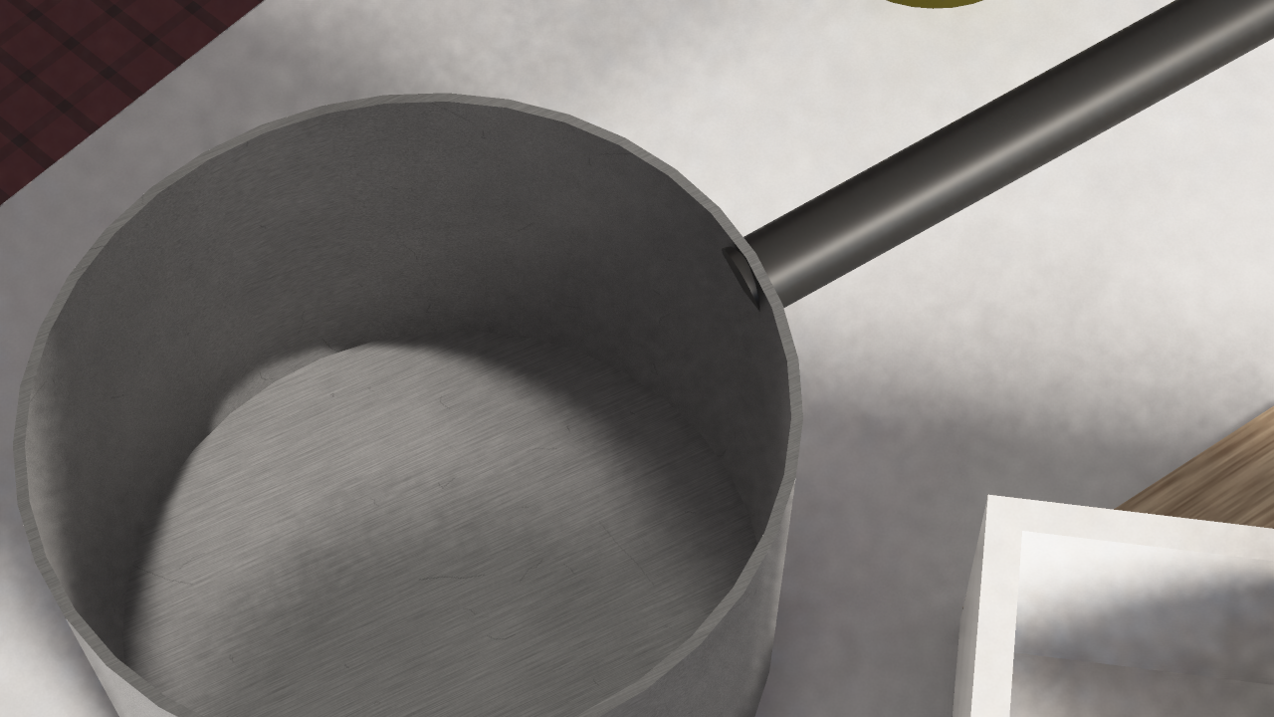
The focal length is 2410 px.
Where along the depth axis is the pot at 473,400, counting from the camera? The pot at 473,400 sits about 74.3 cm away.
Give me the depth of the surface at 129,21. Roughly 169.7 cm from the viewpoint.
How much distance lies between the pot at 473,400 and the surface at 1018,43, point to point? I get 23.0 cm.
Assess if the surface at 424,678 is at a larger distance from the camera than the surface at 1018,43. Return a boolean. false
Give the depth of the surface at 287,176 relative to the camera. Approximately 67.8 cm.
Depth reading at the surface at 743,323? The camera is 65.8 cm from the surface at 743,323.
What's the distance from my viewpoint to the surface at 572,464? Estimated at 73.0 cm.
Depth reading at the surface at 427,267? Depth: 72.8 cm.
